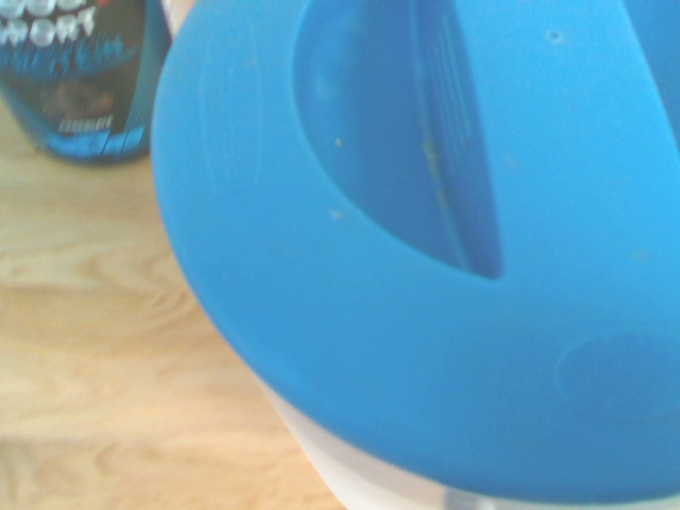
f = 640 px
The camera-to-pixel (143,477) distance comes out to 36.3 cm.
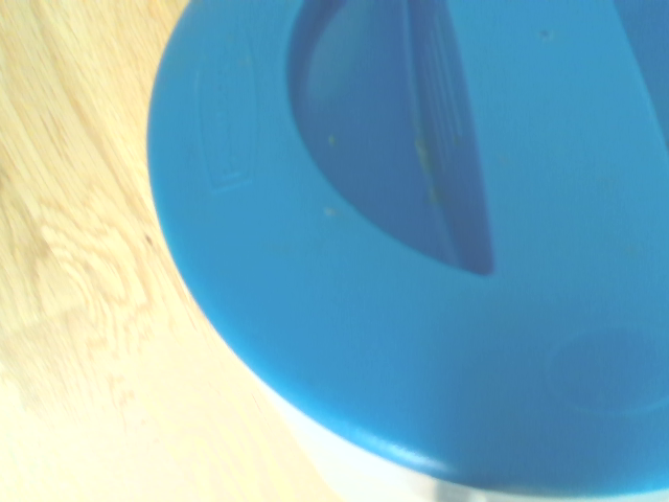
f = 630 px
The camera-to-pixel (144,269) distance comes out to 33.6 cm.
